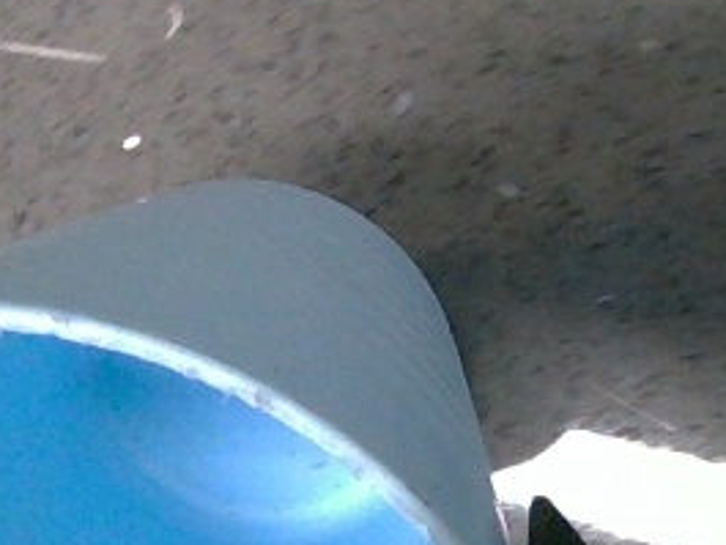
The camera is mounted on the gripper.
Of the point at x=258, y=20 and the point at x=639, y=458, is the latter farther from the camera? Answer yes or no.
=> No
Of the point at x=83, y=510 and the point at x=634, y=198, is the latter farther from the camera? Answer yes or no.
=> Yes
Not the pixel distance, the real one: how far is the point at x=83, y=510 from the point at x=258, y=20? Tell me briefly.
=> ~0.127 m
What is the distance between the camera and the point at x=708, y=72? Tell me briefly.
=> 0.207 m.
How far into the scene is the point at x=667, y=387, counting from the camera? Answer in a sentence.
=> That's 0.212 m.
